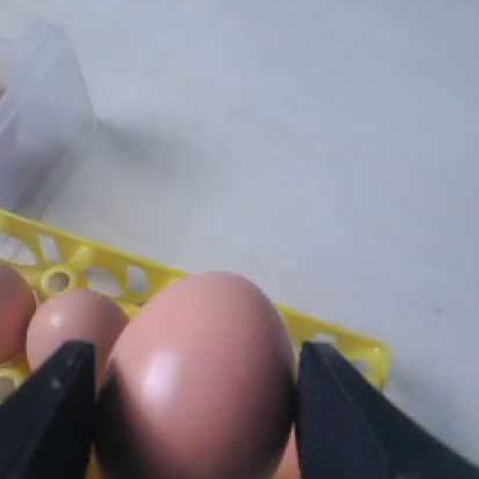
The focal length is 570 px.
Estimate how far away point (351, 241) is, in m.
0.311
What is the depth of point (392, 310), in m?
0.295
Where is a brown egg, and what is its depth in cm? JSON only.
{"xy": [199, 401], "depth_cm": 10.3}
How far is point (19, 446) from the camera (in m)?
0.077
